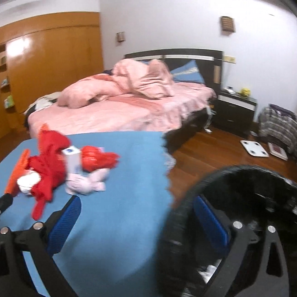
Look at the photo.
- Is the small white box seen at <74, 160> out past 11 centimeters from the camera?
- yep
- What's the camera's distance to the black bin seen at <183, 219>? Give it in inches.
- roughly 6.7 inches
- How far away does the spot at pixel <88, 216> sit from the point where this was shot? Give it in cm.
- roughly 19.1 centimeters
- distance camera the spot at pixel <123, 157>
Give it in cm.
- roughly 32.4 centimeters
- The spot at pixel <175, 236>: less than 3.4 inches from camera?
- nope
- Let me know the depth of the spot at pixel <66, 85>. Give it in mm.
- roughly 2548 millimeters
